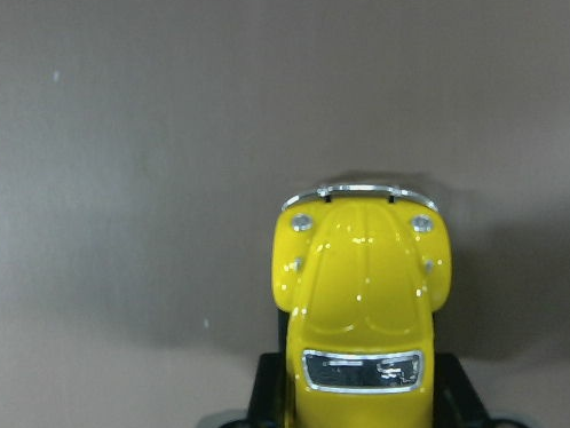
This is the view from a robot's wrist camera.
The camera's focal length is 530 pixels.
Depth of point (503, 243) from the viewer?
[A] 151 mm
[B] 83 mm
A
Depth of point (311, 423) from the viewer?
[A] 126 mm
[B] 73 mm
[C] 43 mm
A
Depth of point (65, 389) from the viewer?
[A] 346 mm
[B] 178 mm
B
